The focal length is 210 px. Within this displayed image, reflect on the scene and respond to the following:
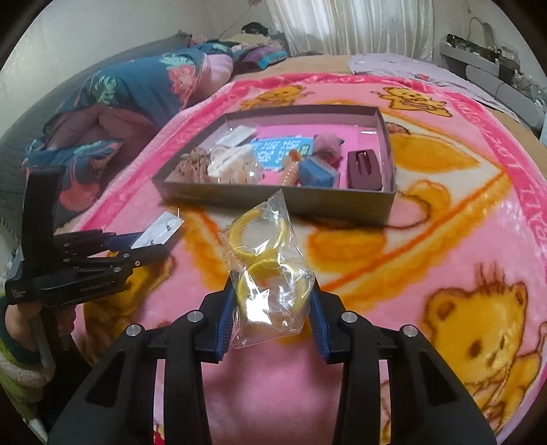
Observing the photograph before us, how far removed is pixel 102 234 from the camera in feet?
0.588

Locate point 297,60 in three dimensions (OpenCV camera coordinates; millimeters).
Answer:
(173, -1101, 1086)

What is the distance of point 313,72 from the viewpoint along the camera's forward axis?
2.397ft

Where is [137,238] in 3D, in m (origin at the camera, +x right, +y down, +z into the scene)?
(-0.153, 0.016, 0.204)

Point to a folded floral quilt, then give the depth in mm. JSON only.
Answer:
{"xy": [136, 92], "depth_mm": 398}

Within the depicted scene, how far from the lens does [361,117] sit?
29.7 cm

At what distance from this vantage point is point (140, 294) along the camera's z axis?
0.176 metres

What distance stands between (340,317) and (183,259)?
168 mm

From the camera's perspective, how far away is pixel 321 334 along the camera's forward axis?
73mm

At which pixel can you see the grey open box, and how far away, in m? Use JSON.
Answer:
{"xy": [239, 195], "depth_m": 0.211}

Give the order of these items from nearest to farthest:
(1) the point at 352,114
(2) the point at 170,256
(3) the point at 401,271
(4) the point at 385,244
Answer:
1. (3) the point at 401,271
2. (4) the point at 385,244
3. (2) the point at 170,256
4. (1) the point at 352,114

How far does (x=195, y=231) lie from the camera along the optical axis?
0.733 feet

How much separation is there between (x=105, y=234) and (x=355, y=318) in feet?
0.816

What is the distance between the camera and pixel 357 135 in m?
0.286

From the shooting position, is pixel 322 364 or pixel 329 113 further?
pixel 329 113

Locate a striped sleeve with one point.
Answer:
(22, 373)

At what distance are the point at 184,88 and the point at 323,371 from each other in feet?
2.345

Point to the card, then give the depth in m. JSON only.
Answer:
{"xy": [164, 223], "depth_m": 0.220}

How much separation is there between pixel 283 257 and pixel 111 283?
13.1cm

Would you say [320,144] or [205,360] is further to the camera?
[320,144]

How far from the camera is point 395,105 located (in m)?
0.351
